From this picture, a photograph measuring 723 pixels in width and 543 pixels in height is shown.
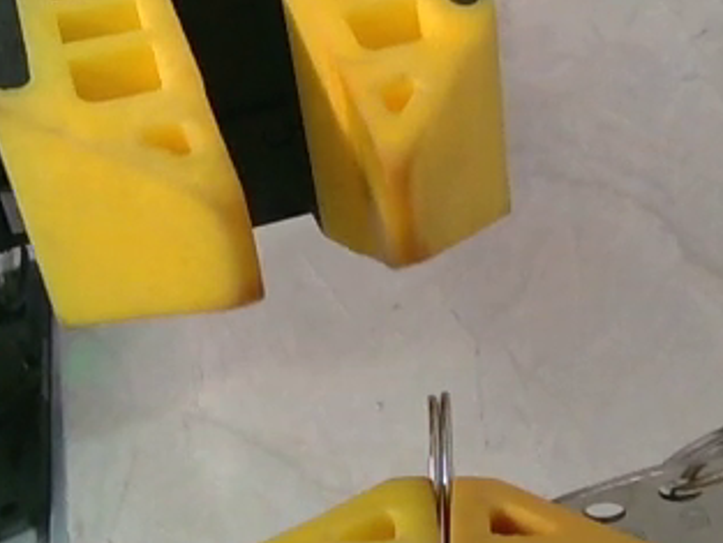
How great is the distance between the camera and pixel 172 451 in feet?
1.632

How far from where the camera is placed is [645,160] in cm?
50.3

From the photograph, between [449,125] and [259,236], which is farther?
[259,236]

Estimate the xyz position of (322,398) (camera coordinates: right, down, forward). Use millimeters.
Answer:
(-20, 65, 484)

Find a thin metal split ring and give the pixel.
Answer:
(442, 433)

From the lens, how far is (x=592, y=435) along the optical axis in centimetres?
41.7

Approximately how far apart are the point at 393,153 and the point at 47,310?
21.23 inches

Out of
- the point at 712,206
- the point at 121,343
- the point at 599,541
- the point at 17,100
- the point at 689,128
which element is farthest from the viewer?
the point at 121,343

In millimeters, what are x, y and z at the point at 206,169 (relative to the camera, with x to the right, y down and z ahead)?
(-17, -12, 103)

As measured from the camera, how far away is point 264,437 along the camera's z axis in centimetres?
48.2

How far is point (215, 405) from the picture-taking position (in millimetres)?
507

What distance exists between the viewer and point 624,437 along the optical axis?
1.346 ft

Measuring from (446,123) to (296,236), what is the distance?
457mm

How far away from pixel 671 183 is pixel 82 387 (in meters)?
0.358

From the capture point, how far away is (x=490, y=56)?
0.393 feet

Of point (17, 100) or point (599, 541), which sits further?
point (17, 100)

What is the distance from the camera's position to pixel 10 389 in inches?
21.01

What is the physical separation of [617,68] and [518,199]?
0.389 ft
